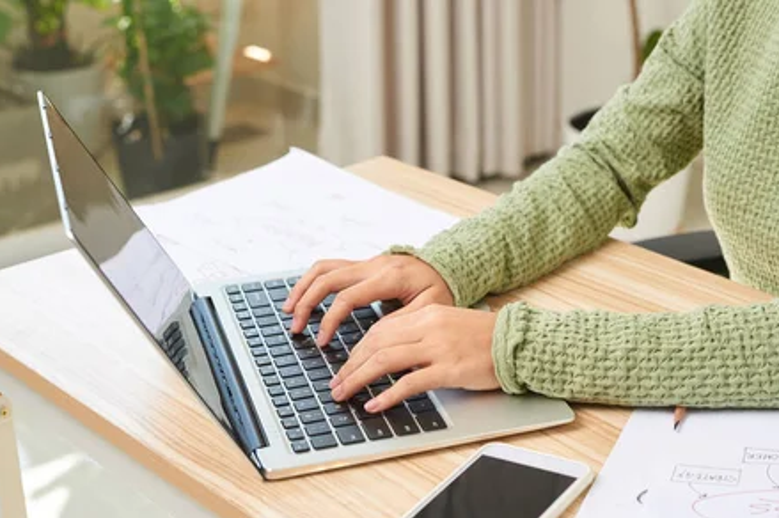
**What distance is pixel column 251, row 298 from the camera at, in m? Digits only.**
1.448

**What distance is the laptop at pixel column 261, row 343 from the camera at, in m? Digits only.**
1.383

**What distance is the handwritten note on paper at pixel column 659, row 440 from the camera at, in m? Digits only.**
1.282

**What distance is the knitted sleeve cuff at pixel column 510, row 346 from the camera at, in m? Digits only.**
1.311

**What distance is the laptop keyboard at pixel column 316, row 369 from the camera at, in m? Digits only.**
1.352

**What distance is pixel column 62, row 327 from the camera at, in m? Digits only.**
1.425

